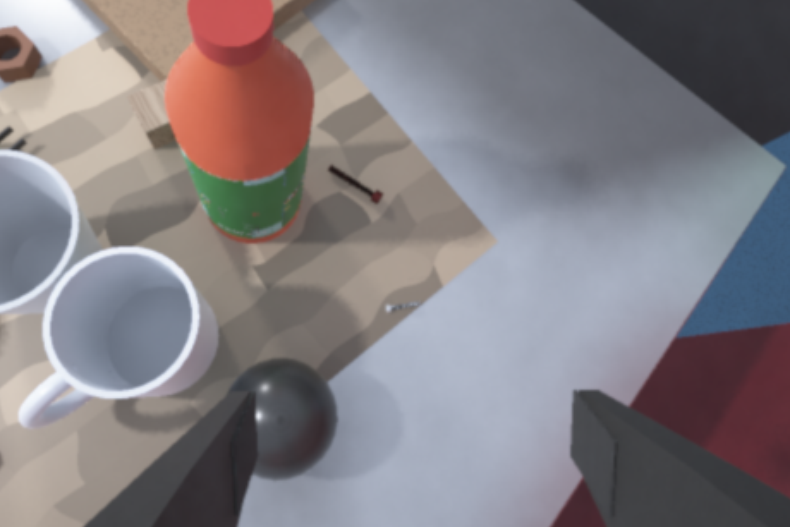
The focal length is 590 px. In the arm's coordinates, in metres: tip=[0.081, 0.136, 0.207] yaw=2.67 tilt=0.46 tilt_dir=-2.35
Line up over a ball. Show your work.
Ball: pixel (289, 416)
Going straight down, the gripper lands at: (330, 403)
Gap right in the image ≈ -0.023 m
Gap up in the image ≈ -0.005 m
Image right, in the arm's axes = (cos(yaw), sin(yaw)) = (cos(2.67), sin(2.67)) = (-0.891, 0.454)
Image up, in the arm's axes = (-sin(yaw), cos(yaw)) = (-0.454, -0.891)
Move = gap right * image right + gap up * image up = -0.023 * (-0.891, 0.454) + (-0.005) * (-0.454, -0.891) = (0.023, -0.006) m
Goal = tip + move = (0.081, 0.136) + (0.023, -0.006) = (0.104, 0.130) m
Distance to move = sqrt(0.023^2 + (-0.006)^2) = 0.024 m
Lined up already (within 0.02 m)? 0.024 >= 0.02, so no
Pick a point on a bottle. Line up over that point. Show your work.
Bottle: pixel (241, 110)
Going straight down, the gripper lands at: (330, 403)
Gap right in the image ≈ -0.048 m
Gap up in the image ≈ 0.116 m
Image right, in the arm's axes = (cos(yaw), sin(yaw)) = (cos(2.67), sin(2.67)) = (-0.891, 0.454)
Image up, in the arm's axes = (-sin(yaw), cos(yaw)) = (-0.454, -0.891)
Move = gap right * image right + gap up * image up = -0.048 * (-0.891, 0.454) + 0.116 * (-0.454, -0.891) = (-0.010, -0.125) m
Goal = tip + move = (0.081, 0.136) + (-0.010, -0.125) = (0.071, 0.011) m
Distance to move = sqrt((-0.010)^2 + (-0.125)^2) = 0.125 m
Lined up already (within 0.02 m)? 0.125 >= 0.02, so no
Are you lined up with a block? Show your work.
Block: pixel (153, 114)
Going straight down, the gripper lands at: (330, 403)
Gap right in the image ≈ -0.115 m
Gap up in the image ≈ 0.182 m
Image right, in the arm's axes = (cos(yaw), sin(yaw)) = (cos(2.67), sin(2.67)) = (-0.891, 0.454)
Image up, in the arm's axes = (-sin(yaw), cos(yaw)) = (-0.454, -0.891)
Move = gap right * image right + gap up * image up = -0.115 * (-0.891, 0.454) + 0.182 * (-0.454, -0.891) = (0.020, -0.214) m
Goal = tip + move = (0.081, 0.136) + (0.020, -0.214) = (0.101, -0.078) m
Distance to move = sqrt(0.020^2 + (-0.214)^2) = 0.215 m
Lined up (within 0.02 m)? 0.215 >= 0.02, so no
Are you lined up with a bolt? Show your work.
Bolt: pixel (356, 184)
Going straight down, the gripper lands at: (330, 403)
Gap right in the image ≈ 0.021 m
Gap up in the image ≈ 0.146 m
Image right, in the arm's axes = (cos(yaw), sin(yaw)) = (cos(2.67), sin(2.67)) = (-0.891, 0.454)
Image up, in the arm's axes = (-sin(yaw), cos(yaw)) = (-0.454, -0.891)
Move = gap right * image right + gap up * image up = 0.021 * (-0.891, 0.454) + 0.146 * (-0.454, -0.891) = (-0.085, -0.121) m
Goal = tip + move = (0.081, 0.136) + (-0.085, -0.121) = (-0.004, 0.015) m
Distance to move = sqrt((-0.085)^2 + (-0.121)^2) = 0.148 m
Lined up (within 0.02 m)? 0.148 >= 0.02, so no
